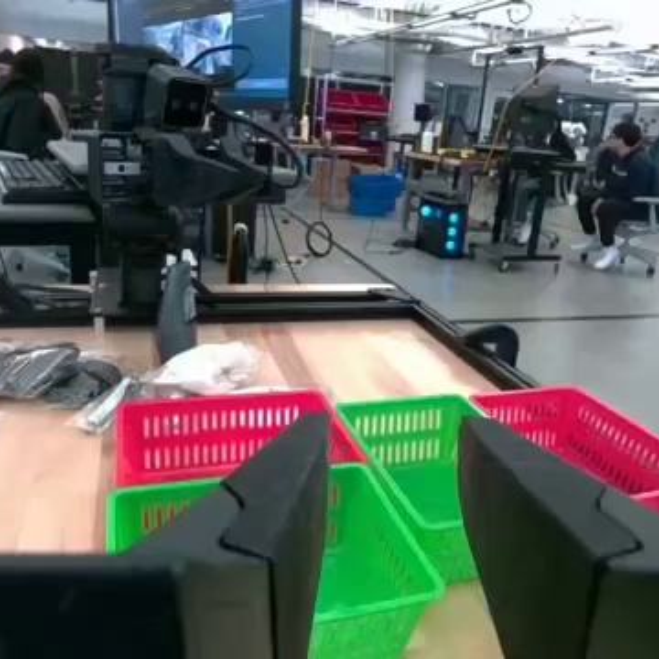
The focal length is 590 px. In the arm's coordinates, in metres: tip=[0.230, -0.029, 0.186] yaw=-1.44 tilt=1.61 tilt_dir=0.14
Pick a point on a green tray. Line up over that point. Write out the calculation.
Green tray: pixel (379, 577)
Spot straight below the gripper: below the picture
Error right in the picture ≈ 0.029 m
Error up in the picture ≈ 0.182 m
Picture right, in the arm's axes = (cos(yaw), sin(yaw)) = (cos(-1.44), sin(-1.44)) = (0.130, -0.991)
Picture up, in the arm's axes = (-sin(yaw), cos(yaw)) = (0.991, 0.130)
Move = error right * picture right + error up * picture up = 0.029 * (0.130, -0.991) + 0.182 * (0.991, 0.130) = (0.184, -0.005) m
New position = tip + move = (0.230, -0.029) + (0.184, -0.005) = (0.414, -0.034) m
Distance to move = sqrt(0.184^2 + (-0.005)^2) = 0.184 m
Lined up before the move (within 0.02 m)? 0.184 >= 0.02, so no
